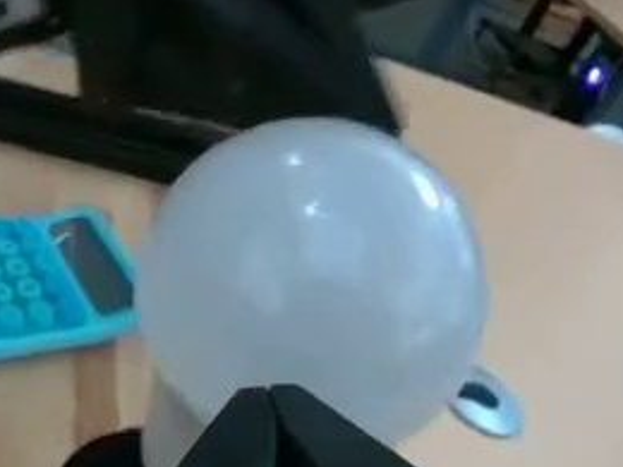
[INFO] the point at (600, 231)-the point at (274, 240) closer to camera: point at (274, 240)
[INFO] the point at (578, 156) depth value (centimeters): 127.3
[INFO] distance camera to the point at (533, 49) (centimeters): 369.8
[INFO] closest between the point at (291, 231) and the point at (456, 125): point at (291, 231)
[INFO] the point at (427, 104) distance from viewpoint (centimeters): 115.3
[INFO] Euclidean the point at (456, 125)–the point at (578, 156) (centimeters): 25.3
